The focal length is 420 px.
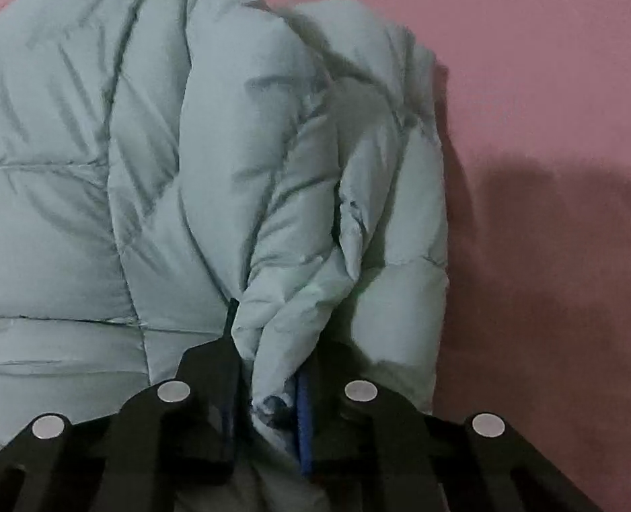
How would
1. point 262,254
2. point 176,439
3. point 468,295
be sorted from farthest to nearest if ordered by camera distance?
1. point 468,295
2. point 262,254
3. point 176,439

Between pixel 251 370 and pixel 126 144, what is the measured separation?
79mm

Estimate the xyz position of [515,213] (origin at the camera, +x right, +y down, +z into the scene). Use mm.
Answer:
(93, -17, 176)

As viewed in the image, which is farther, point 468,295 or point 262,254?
point 468,295

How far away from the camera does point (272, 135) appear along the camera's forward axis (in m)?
0.10

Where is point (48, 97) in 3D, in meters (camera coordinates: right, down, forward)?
(-0.094, -0.054, 0.117)

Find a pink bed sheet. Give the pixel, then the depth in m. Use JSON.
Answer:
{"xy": [570, 29], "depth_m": 0.217}

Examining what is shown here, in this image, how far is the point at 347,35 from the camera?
5.00 inches

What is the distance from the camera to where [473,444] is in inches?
2.56

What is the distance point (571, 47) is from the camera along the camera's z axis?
211 mm

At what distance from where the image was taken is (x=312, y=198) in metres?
0.10

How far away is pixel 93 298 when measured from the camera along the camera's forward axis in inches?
4.74

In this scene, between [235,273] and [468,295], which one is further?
[468,295]

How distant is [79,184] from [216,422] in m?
0.09

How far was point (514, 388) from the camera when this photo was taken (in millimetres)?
149

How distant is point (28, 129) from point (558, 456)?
9.49 inches

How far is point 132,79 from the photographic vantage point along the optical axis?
4.58 inches

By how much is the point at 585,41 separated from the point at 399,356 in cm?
26.0
